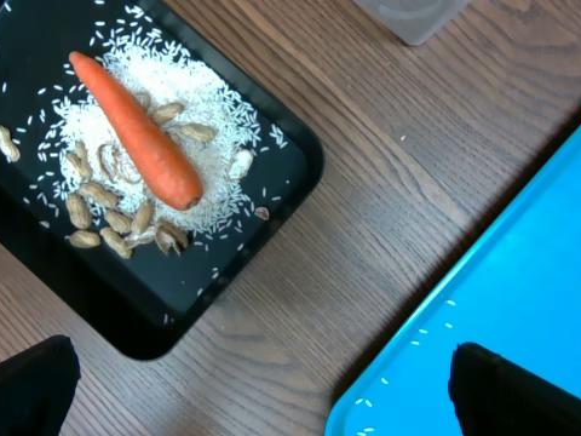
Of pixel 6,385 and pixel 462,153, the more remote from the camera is pixel 462,153.
